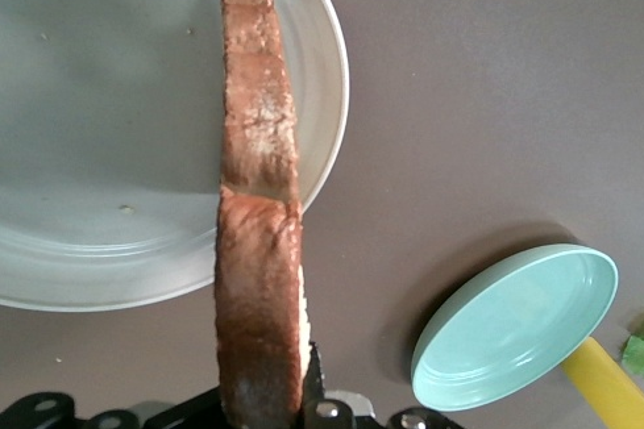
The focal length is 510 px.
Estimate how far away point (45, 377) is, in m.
0.30
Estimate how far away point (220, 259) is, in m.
0.10
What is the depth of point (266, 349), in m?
0.10
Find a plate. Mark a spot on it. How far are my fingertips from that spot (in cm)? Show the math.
Where the fingertips would meet: pixel (287, 370), depth ≈ 16.4 cm
Plate: pixel (509, 327), depth ≈ 45.7 cm
Forward = object depth − fingertip depth = 45.7 − 16.4 = 29.3 cm
Right of the fingertips ≈ 18.1 cm
Down from the fingertips ≈ 7.2 cm
Total distance = √(forward² + right² + down²) = √(29.3² + 18.1² + 7.2²) = 35.2 cm
